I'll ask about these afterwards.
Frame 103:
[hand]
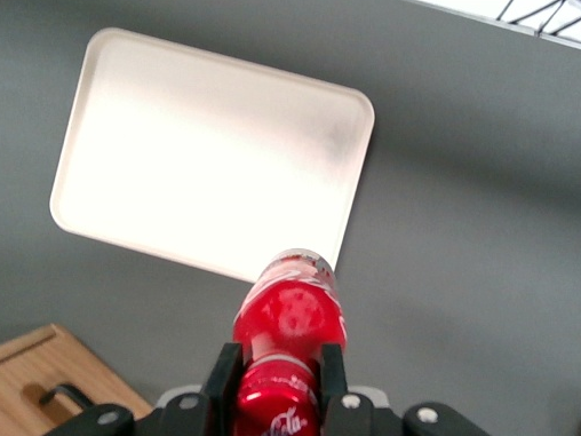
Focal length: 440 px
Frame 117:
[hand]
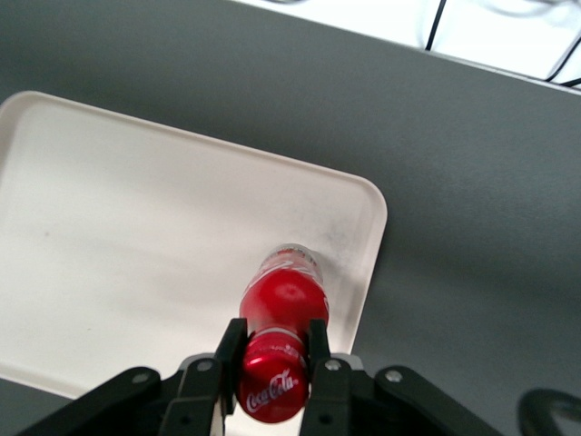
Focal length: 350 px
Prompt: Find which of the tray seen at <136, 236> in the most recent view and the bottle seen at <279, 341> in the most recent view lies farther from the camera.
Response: That's the tray.

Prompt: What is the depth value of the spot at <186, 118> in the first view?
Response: Roughly 57.3 cm.

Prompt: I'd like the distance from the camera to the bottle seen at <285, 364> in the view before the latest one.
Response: 12.8 cm, roughly.

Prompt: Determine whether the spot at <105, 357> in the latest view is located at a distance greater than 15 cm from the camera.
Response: Yes

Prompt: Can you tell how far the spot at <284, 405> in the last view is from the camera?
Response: Estimated at 11.7 cm.

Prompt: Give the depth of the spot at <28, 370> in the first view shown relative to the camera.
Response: Its depth is about 49.2 cm.

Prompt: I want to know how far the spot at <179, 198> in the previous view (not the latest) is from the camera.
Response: Around 57.8 cm.

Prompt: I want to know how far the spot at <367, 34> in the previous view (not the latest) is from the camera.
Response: Somewhere near 55.6 cm.

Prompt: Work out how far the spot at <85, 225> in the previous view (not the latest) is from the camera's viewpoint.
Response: 58.6 cm from the camera.

